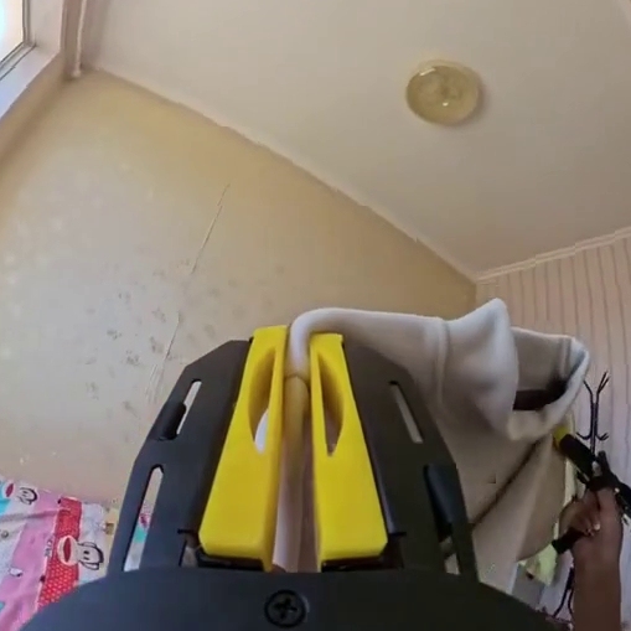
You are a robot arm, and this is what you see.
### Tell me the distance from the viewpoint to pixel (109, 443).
147.7 centimeters

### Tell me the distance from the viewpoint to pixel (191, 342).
182.8 centimeters

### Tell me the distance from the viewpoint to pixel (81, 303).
156.5 centimeters

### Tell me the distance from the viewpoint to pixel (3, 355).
129.4 centimeters

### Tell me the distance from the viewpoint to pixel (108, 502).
138.9 centimeters

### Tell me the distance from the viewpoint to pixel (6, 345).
131.6 centimeters

